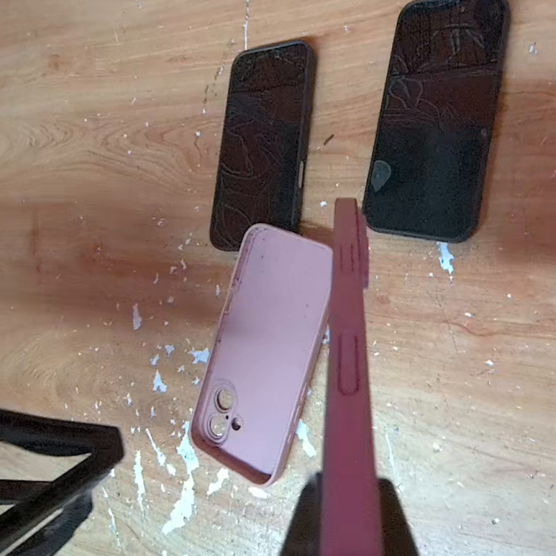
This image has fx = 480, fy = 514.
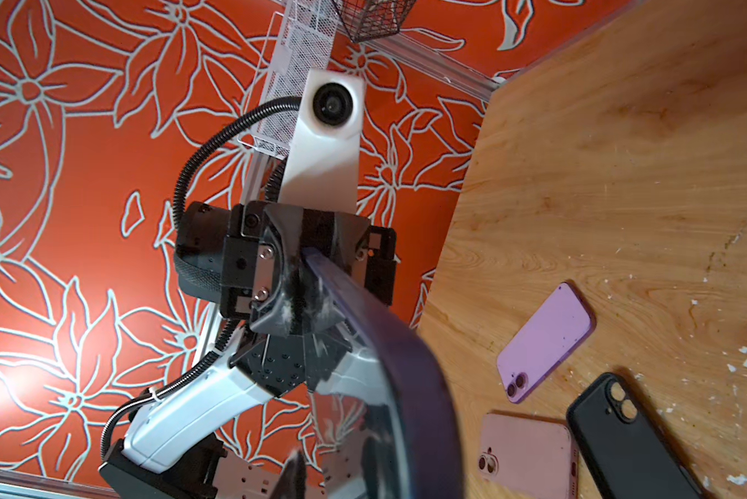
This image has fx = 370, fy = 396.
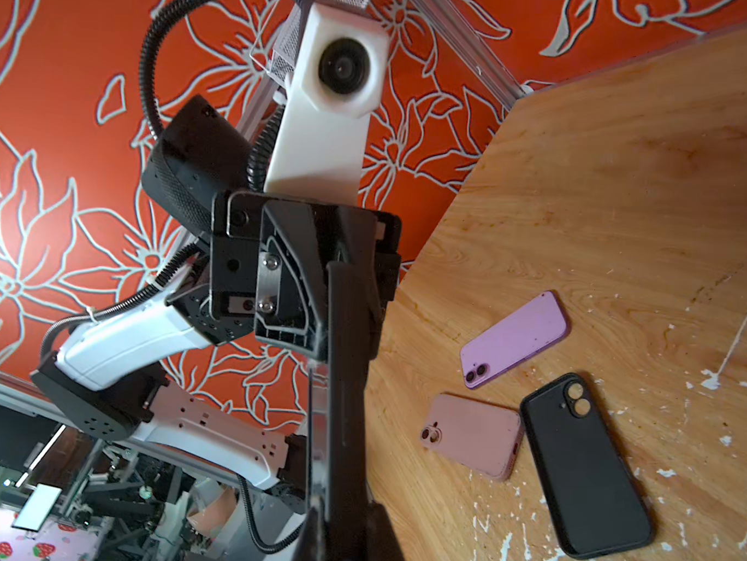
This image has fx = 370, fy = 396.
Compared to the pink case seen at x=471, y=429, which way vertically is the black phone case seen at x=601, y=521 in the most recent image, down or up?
down

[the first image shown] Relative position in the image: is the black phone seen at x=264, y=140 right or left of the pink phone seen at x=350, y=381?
left

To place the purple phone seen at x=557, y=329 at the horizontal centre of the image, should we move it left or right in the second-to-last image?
left

